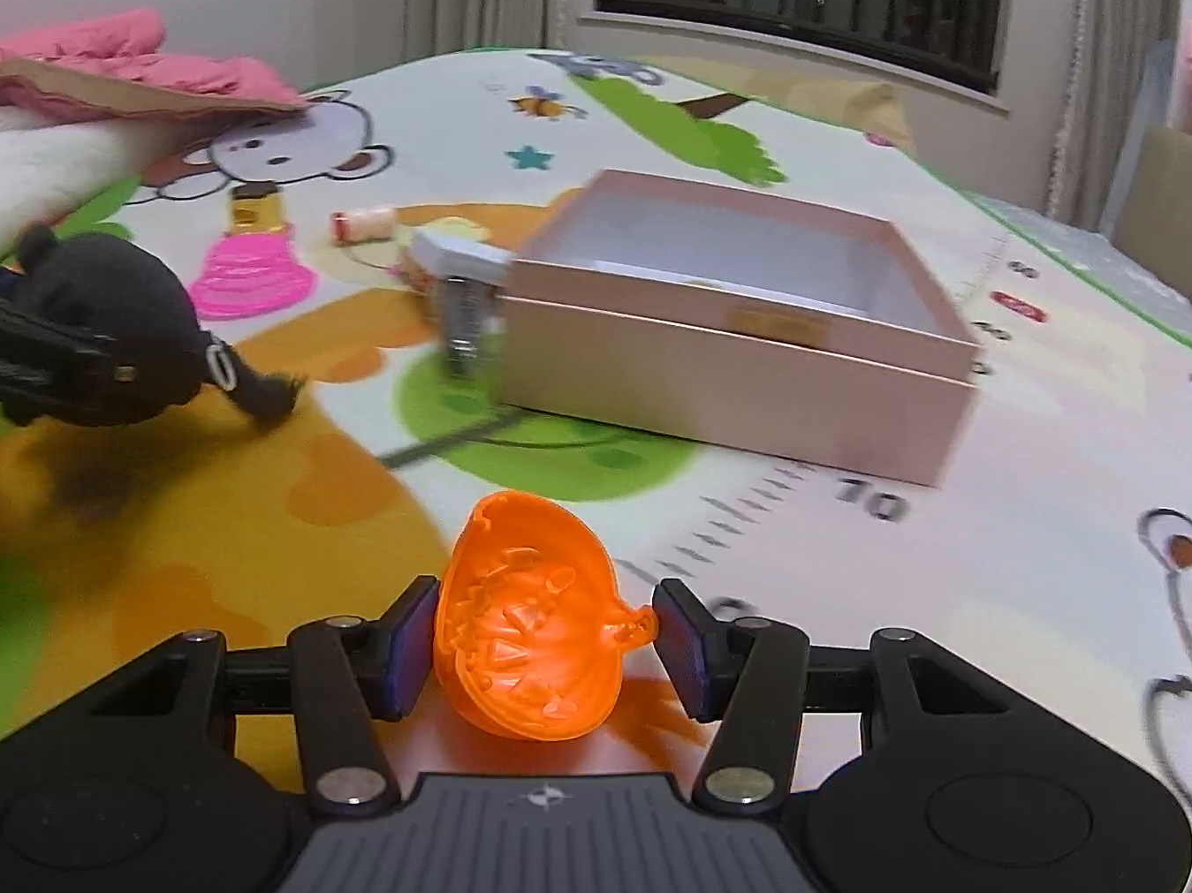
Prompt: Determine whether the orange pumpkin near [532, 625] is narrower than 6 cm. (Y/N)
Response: Y

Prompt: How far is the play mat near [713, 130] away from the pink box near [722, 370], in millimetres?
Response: Close to 577 mm.

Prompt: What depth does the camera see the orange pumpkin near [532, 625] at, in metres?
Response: 0.131 m.

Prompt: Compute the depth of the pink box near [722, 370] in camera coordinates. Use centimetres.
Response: Its depth is about 24.6 cm.

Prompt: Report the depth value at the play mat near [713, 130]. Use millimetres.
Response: I'd estimate 699 mm.

